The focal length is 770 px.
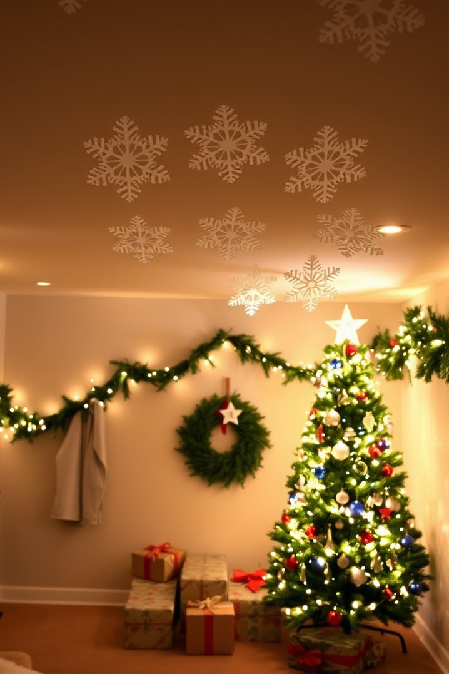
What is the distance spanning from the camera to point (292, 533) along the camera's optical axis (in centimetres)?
527

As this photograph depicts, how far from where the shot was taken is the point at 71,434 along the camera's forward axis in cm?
632

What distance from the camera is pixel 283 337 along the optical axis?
21.3ft

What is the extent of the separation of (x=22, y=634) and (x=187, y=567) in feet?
4.14

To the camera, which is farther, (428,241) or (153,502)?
(153,502)

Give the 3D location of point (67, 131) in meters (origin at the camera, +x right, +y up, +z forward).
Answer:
(-0.41, 0.54, 2.04)

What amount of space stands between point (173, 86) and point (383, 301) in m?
4.93

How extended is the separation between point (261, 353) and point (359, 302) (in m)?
0.93

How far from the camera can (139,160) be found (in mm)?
2444

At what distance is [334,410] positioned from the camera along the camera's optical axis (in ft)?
17.3

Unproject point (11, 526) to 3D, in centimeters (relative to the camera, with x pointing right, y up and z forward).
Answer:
(-177, -158, 642)

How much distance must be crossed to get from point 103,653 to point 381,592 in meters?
1.88

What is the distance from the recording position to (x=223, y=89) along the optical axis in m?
1.71

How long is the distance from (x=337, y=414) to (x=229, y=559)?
1.88m

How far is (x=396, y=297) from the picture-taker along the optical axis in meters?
6.11

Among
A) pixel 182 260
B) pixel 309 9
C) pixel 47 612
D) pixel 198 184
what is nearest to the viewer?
pixel 309 9

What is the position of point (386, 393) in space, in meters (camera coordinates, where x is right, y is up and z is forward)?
(1.36, -0.47, 6.46)

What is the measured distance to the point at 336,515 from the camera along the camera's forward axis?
5.08 metres

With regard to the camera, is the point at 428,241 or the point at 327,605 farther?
the point at 327,605

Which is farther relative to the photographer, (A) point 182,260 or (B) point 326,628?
(B) point 326,628

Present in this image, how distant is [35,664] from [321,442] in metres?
2.31

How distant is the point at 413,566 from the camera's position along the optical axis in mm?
5069

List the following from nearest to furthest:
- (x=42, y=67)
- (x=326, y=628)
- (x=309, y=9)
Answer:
(x=309, y=9), (x=42, y=67), (x=326, y=628)
